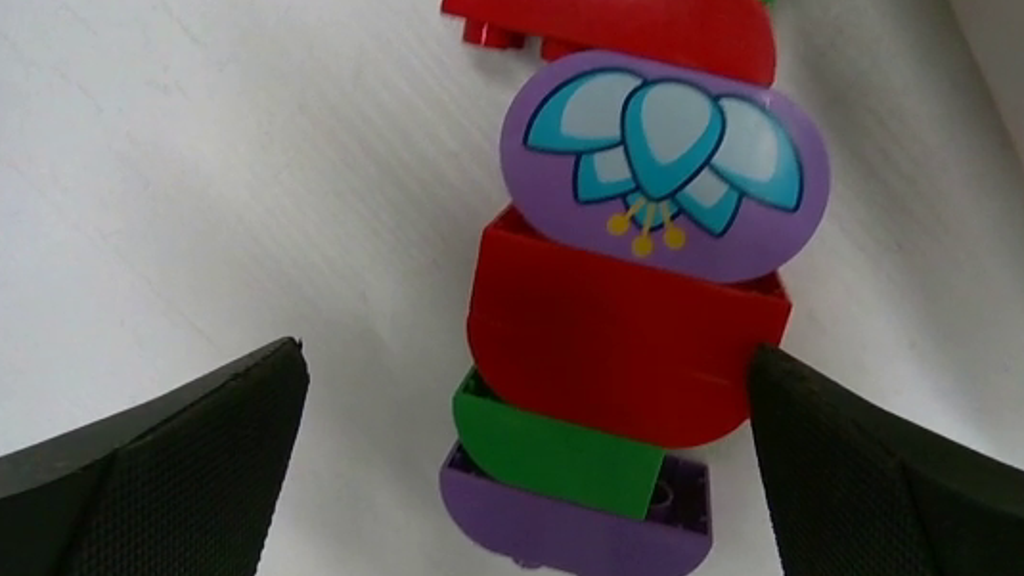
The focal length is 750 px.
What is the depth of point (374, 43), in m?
0.177
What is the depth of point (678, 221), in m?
0.145
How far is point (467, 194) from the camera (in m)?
0.184
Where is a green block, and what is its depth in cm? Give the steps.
Pixel: (590, 467)
Endpoints: (453, 411), (651, 495)
Apparent size = √((651 - 453)² + (495 - 411)²) = 215 px
Physical size ≈ 4.7 cm
Distance = focal length × physical size / apparent size = 750 × 4.7 / 215 = 16.4 cm
